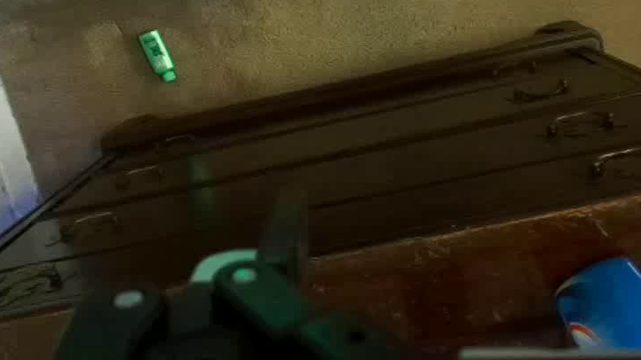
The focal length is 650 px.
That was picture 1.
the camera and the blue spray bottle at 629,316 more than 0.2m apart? yes
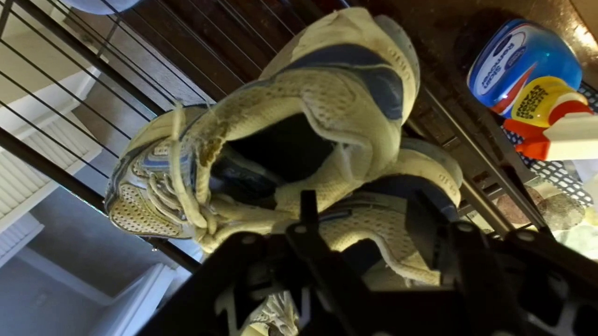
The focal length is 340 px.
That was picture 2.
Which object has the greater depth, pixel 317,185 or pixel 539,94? pixel 539,94
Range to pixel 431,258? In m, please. 0.139
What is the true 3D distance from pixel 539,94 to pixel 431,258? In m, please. 0.323
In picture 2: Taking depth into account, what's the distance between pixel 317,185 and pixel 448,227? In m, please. 0.073
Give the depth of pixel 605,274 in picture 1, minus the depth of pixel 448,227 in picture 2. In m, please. 0.336
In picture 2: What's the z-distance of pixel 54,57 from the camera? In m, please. 1.188
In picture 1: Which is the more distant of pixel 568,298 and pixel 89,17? pixel 89,17
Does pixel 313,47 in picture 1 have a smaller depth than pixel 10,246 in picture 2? yes
